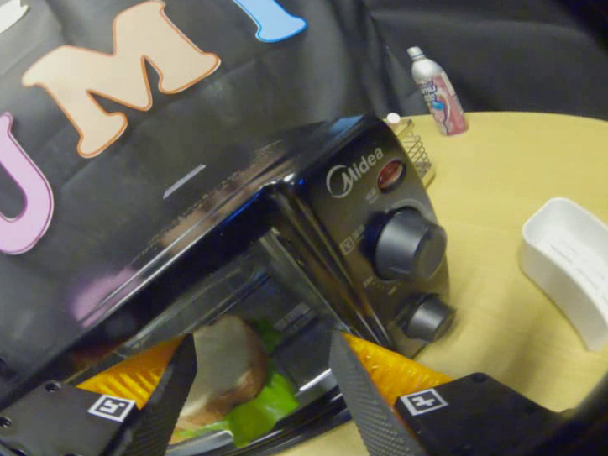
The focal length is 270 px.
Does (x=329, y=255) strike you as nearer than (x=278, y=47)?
Yes

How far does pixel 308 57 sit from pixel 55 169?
647 millimetres

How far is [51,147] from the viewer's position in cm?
34.3

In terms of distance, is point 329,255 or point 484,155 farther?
point 484,155

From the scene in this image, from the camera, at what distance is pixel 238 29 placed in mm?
457

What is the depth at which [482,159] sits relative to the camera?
1.093 ft

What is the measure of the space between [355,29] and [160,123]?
0.646 m

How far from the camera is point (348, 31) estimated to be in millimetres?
591

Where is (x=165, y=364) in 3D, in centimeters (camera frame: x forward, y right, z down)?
(9.6, -5.8, 6.9)

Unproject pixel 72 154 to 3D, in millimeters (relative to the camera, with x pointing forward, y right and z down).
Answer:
(374, -439, -169)

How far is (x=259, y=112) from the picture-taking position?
0.547 meters

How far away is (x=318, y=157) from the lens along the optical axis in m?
0.083

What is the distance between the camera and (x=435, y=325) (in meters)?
0.129

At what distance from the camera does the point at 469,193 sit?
0.975 feet

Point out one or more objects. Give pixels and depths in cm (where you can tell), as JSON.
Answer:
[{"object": "wire basket", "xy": [416, 146]}, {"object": "table", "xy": [520, 159]}, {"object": "toaster oven", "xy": [311, 250], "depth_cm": 9.1}, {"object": "food", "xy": [233, 385], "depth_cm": 12.2}]

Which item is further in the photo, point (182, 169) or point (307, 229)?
point (182, 169)

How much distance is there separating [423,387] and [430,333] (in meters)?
0.055

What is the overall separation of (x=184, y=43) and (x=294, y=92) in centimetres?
28.7
